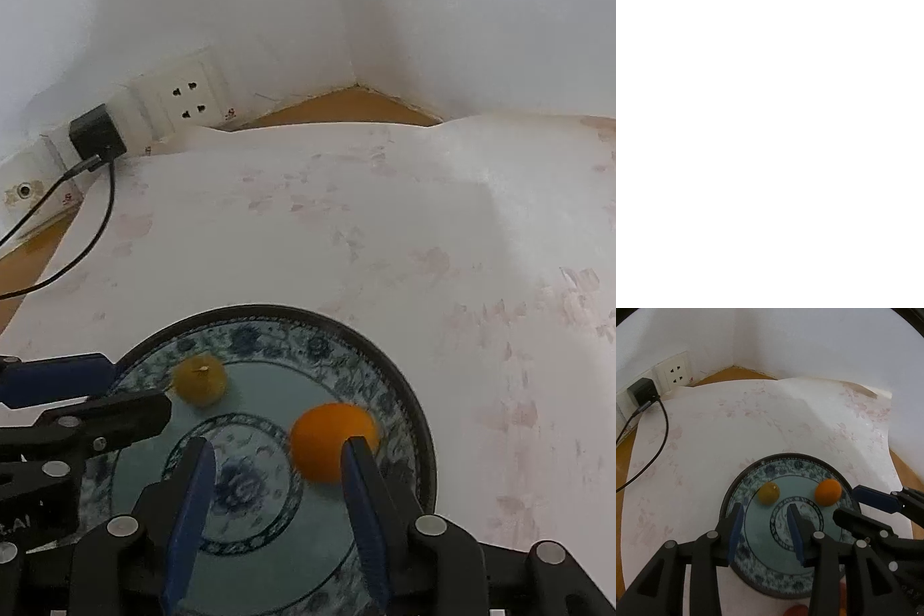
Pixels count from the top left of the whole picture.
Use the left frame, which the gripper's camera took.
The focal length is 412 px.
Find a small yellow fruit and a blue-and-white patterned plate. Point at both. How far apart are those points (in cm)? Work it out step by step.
Small yellow fruit: at (198, 383), depth: about 18.7 cm
Blue-and-white patterned plate: at (279, 312), depth: about 20.6 cm
Difference in the image plane: about 5.0 cm
Depth difference = 20.6 - 18.7 = 1.9 cm
Total distance = sqrt(difference in the image plane^2 + depth difference^2) = sqrt(5.0^2 + 1.9^2) = 5.3 cm
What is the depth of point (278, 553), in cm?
15.2
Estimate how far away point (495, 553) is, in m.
0.071
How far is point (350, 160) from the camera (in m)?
0.289
